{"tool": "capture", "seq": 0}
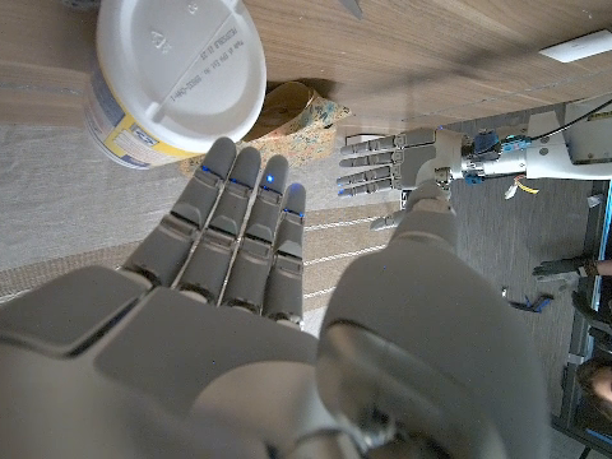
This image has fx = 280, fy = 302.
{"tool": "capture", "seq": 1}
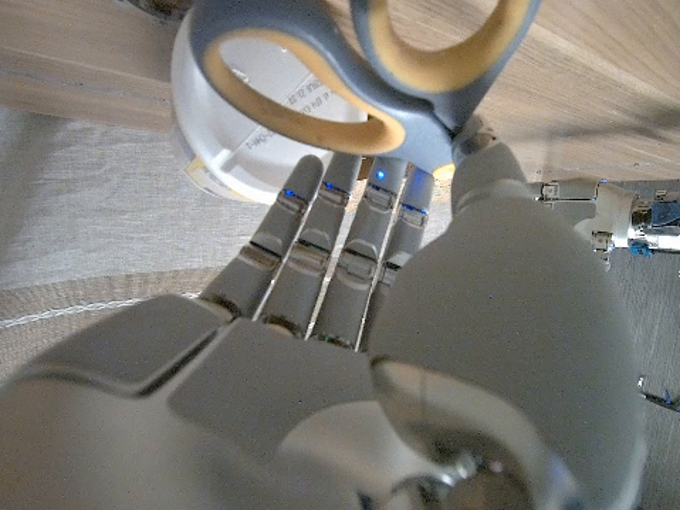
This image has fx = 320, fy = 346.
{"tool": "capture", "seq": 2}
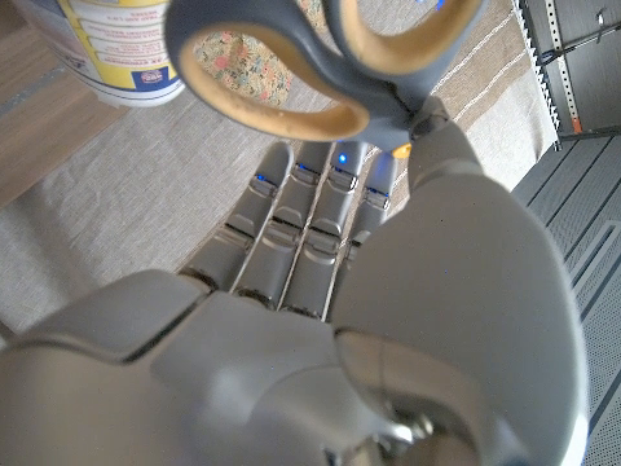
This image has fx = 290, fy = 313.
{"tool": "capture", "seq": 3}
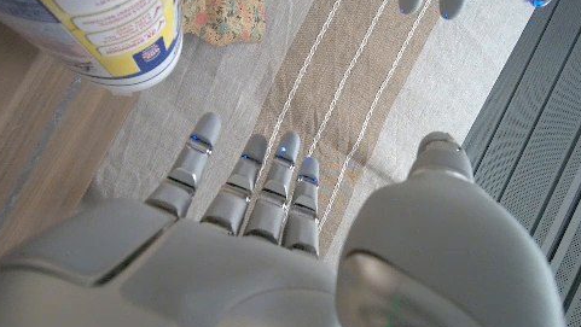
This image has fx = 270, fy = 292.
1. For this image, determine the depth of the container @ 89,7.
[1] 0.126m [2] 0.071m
1
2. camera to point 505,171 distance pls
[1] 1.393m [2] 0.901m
1
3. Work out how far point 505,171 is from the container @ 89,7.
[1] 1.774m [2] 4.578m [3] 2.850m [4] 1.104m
1
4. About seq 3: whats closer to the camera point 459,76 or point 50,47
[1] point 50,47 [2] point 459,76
1
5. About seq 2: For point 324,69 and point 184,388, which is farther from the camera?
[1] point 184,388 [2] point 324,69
2
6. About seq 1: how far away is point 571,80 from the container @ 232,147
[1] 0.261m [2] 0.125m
1
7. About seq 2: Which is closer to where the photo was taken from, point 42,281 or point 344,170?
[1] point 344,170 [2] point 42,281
1
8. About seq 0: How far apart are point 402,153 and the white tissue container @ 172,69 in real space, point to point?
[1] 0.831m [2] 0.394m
2
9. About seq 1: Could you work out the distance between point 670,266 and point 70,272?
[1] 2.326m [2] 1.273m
1
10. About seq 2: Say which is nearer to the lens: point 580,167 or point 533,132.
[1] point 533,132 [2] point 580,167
1
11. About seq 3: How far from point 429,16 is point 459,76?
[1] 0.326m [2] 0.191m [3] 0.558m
2
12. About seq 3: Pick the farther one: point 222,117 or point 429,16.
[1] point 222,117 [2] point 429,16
2
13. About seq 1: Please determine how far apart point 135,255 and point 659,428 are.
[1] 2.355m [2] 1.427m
1
